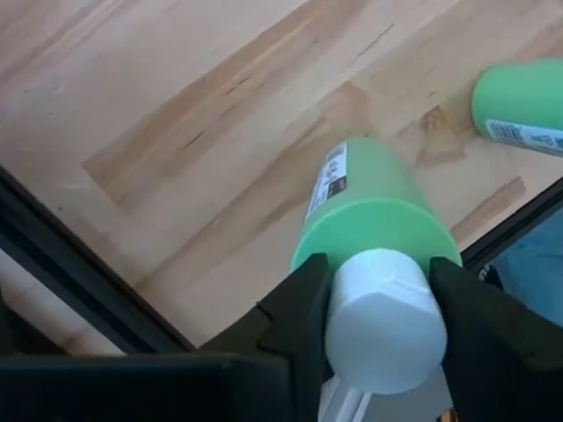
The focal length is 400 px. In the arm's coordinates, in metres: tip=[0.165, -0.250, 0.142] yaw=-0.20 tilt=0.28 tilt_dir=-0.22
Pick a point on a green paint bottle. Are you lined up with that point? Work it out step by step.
Green paint bottle: at (369, 212)
Spot straight below the gripper: (378, 273)
Gap right in the picture ≈ -0.002 m
Gap up in the picture ≈ 0.017 m
Picture right, in the arm's axes = (cos(yaw), sin(yaw)) = (cos(-0.20), sin(-0.20)) = (0.980, -0.199)
Picture up, in the arm's axes = (-sin(yaw), cos(yaw)) = (0.199, 0.980)
Move = gap right × picture right + gap up × picture up = -0.002 × (0.980, -0.199) + 0.017 × (0.199, 0.980) = (0.001, 0.017) m
Target = tip + move = (0.165, -0.250) + (0.001, 0.017) = (0.166, -0.233) m
Length of the move = √(0.001² + 0.017²) = 0.017 m
Lined up (within 0.02 m)? 0.017 < 0.02, so yes
